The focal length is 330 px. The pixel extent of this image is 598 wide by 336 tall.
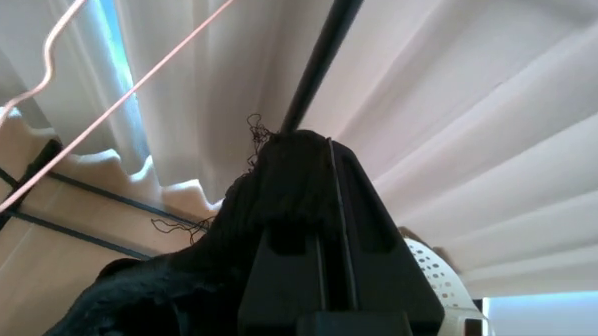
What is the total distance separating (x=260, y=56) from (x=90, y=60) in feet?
1.301

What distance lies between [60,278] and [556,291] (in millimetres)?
1579

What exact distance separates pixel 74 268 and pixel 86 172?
0.345 metres

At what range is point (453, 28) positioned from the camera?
0.413 metres

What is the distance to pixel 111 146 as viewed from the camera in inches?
45.27

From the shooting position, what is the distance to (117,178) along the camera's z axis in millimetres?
1182

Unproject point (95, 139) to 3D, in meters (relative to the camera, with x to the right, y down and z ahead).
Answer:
(-0.717, -0.101, 1.104)

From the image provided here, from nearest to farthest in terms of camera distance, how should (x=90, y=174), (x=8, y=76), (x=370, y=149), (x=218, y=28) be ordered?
(x=218, y=28)
(x=370, y=149)
(x=8, y=76)
(x=90, y=174)

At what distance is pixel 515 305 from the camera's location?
112.5cm

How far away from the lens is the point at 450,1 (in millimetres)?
391

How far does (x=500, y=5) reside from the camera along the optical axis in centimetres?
36.5

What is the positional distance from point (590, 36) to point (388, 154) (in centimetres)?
37.5

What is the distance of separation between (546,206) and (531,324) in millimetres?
598

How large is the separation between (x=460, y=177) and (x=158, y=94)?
68.9cm

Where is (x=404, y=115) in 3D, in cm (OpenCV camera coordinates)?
(18.9, -9.5, 57.6)

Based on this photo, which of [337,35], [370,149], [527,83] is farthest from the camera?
[370,149]

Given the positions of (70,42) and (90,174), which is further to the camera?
(90,174)

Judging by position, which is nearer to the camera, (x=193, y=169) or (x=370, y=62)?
(x=370, y=62)

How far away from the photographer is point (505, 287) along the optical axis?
1.117 metres

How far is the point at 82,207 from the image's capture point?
43.56 inches

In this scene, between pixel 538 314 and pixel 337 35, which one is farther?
pixel 538 314

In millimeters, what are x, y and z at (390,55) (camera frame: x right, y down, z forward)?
(139, -172, 487)

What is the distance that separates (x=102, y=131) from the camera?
1072mm
